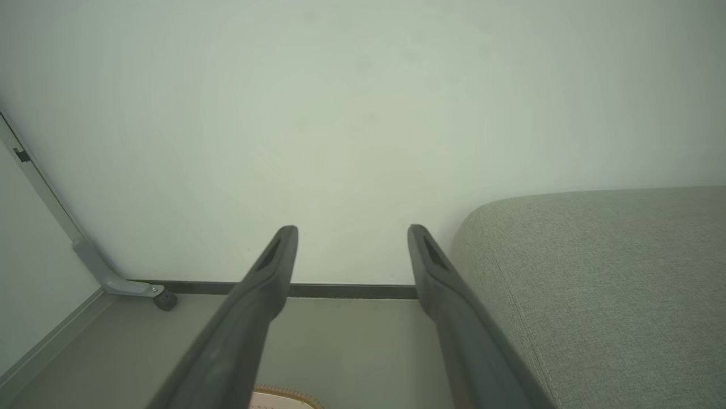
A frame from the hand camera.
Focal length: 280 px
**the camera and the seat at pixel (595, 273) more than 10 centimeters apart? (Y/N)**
Y

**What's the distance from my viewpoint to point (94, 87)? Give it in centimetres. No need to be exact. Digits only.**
53

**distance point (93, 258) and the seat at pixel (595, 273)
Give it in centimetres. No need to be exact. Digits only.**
112

